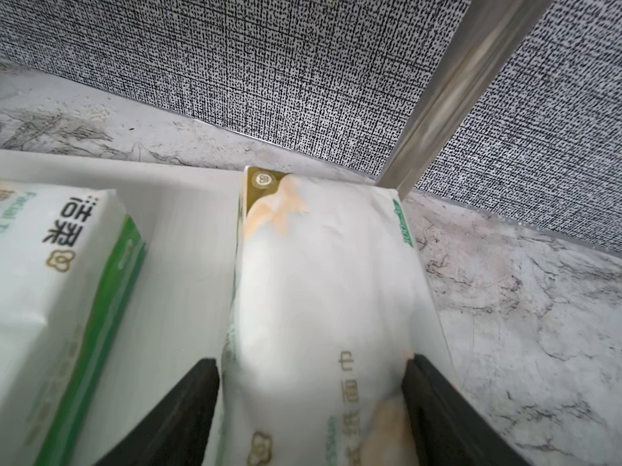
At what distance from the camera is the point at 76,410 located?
0.11 meters

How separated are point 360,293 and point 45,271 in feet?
0.37

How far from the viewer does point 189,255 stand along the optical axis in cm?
15.8

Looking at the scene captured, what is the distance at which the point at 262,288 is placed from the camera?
0.316ft

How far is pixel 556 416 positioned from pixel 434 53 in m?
0.31

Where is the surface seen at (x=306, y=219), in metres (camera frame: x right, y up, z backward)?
(-0.002, 0.006, -0.118)

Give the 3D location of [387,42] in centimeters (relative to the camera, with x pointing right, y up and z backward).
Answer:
(7.3, 17.0, -24.6)

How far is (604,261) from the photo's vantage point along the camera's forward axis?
31.1cm

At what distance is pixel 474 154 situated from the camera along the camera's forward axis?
1.010 ft

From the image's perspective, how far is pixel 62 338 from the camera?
0.305 feet

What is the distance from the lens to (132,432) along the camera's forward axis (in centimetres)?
6.5

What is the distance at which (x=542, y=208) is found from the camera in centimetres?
33.6

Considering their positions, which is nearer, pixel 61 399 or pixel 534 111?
pixel 61 399

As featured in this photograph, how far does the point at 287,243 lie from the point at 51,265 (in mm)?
83

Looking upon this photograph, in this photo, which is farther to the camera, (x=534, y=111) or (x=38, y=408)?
(x=534, y=111)

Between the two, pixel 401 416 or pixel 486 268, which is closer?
pixel 401 416

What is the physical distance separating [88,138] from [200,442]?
0.32 m

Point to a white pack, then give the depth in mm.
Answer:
(323, 261), 107 mm
